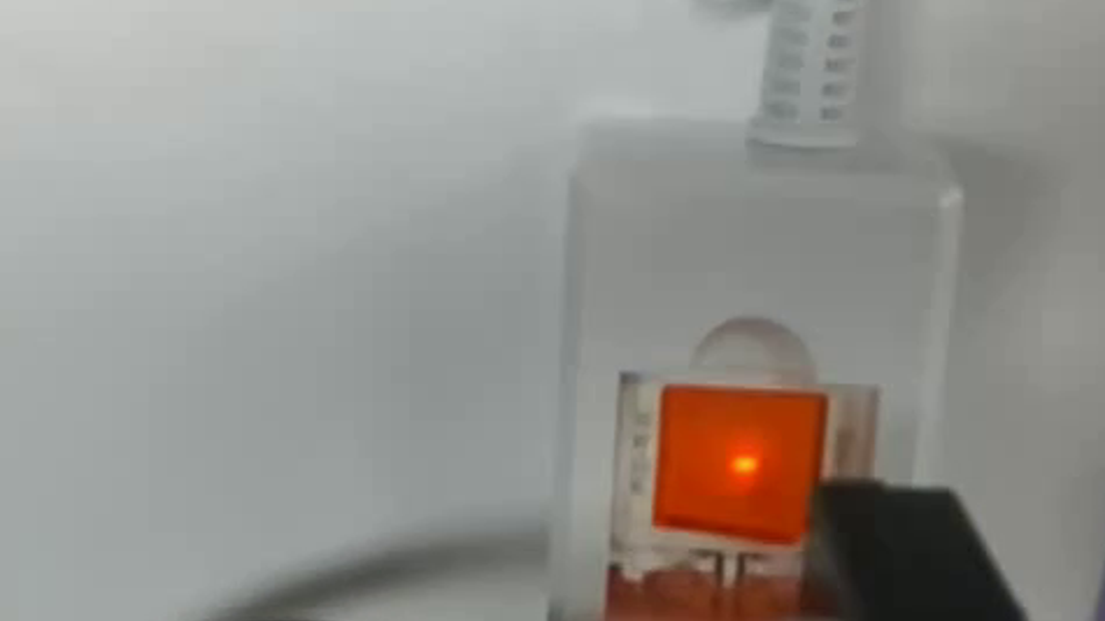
- depth to the orange switch: 21.9 centimetres.
- width (the orange switch): 2.1 centimetres.
